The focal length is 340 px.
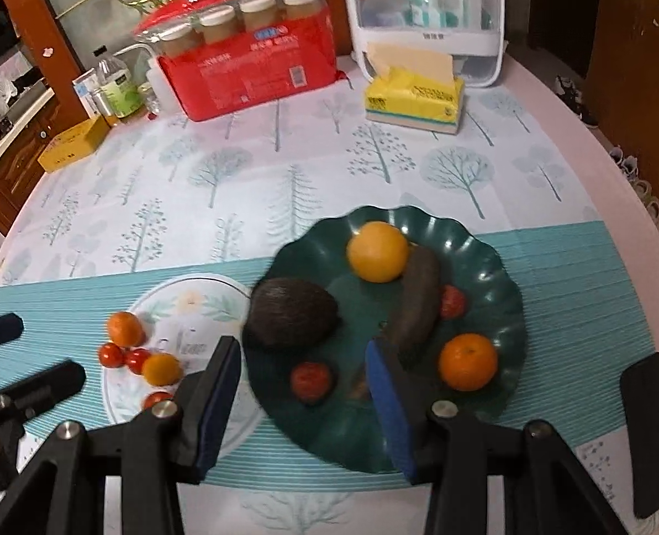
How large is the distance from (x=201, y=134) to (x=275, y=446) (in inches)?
19.44

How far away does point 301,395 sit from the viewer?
24.4 cm

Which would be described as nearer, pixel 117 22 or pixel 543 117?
pixel 543 117

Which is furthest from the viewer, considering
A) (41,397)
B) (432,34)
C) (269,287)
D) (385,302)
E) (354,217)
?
(432,34)

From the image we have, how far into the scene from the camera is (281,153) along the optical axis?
17.53 inches

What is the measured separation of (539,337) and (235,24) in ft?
1.864

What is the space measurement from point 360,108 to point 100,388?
1.713ft

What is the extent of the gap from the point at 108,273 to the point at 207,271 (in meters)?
0.155

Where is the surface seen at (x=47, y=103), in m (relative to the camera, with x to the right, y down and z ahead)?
(-1.467, -0.861, 1.145)

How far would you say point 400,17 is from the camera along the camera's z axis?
0.412 metres

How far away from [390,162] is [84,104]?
0.742 metres

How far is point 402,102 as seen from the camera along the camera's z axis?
1.355 ft

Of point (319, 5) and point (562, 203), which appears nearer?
point (562, 203)

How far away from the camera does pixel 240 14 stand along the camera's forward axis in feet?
1.313

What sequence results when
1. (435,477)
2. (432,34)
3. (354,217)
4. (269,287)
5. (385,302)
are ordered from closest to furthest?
(435,477) → (269,287) → (385,302) → (354,217) → (432,34)

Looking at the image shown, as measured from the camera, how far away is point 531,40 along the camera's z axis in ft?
7.150

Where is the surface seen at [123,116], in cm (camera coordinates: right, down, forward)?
(-45.1, -33.4, 59.0)

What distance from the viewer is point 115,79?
51.8 centimetres

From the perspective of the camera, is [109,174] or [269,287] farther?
[109,174]

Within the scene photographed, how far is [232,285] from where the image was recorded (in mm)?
337

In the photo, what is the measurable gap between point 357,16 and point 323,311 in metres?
0.442

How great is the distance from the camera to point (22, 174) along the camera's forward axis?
103.2 cm

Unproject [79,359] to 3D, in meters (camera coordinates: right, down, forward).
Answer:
(-0.289, 0.112, 0.305)
